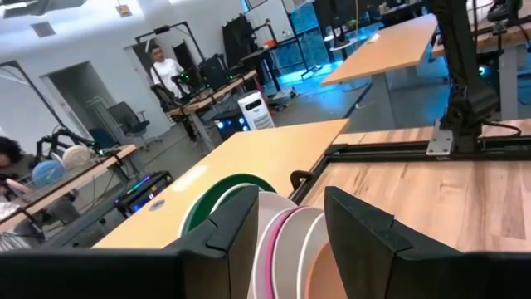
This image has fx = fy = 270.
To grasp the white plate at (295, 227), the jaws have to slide right.
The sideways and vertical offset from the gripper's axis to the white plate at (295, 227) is 31 mm right and 193 mm down.
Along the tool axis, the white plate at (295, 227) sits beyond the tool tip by 250 mm.
